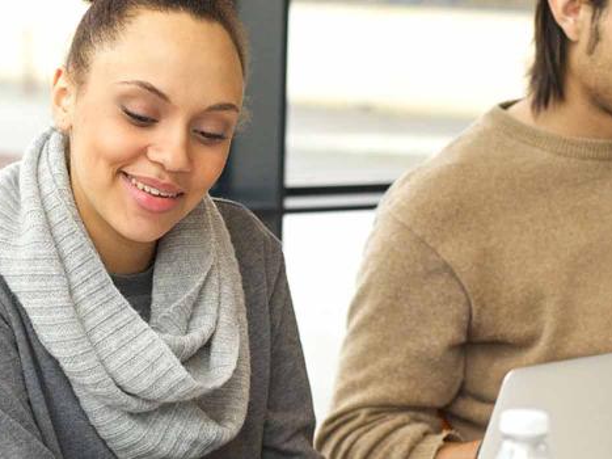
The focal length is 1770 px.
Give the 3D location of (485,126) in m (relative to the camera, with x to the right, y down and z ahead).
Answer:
(0.23, -0.13, 2.32)

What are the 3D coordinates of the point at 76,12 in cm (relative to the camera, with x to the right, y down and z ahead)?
(-38, -36, 291)

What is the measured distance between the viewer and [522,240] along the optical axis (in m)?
2.24

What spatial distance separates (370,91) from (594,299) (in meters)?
1.02

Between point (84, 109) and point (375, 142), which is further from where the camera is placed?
point (375, 142)

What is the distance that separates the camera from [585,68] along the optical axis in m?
2.30

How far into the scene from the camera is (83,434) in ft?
5.70

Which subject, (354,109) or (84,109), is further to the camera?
(354,109)

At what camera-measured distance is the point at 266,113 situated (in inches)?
111

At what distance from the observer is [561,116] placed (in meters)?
2.33

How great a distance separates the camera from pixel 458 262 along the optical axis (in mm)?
2153

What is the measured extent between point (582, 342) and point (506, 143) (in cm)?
28

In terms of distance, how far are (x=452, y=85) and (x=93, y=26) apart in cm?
160

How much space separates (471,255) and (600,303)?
0.20 meters

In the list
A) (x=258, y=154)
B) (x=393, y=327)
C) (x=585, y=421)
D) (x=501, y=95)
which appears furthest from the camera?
(x=501, y=95)

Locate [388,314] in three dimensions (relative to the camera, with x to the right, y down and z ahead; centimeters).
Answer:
(10, 10, 210)

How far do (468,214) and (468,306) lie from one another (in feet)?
0.39

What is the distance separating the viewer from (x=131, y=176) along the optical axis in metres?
1.75

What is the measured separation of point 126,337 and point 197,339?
87 millimetres

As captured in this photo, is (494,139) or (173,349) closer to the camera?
(173,349)

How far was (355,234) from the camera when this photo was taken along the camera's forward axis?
3.18 m

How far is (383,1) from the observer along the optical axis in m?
3.17

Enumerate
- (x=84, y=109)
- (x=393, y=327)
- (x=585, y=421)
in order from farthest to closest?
(x=393, y=327) > (x=84, y=109) > (x=585, y=421)
